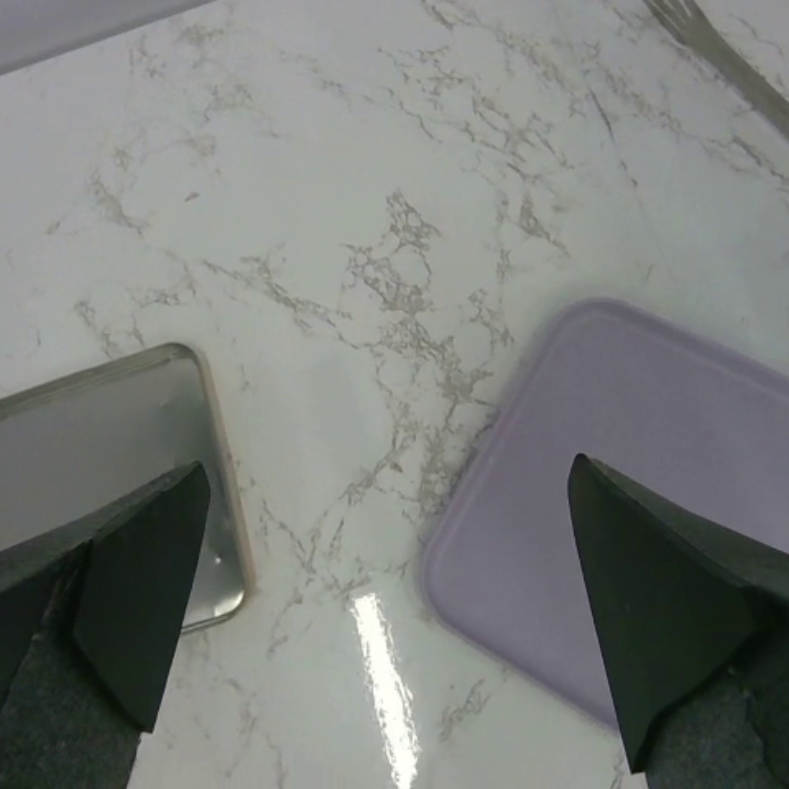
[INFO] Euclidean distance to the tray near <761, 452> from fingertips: 31 cm
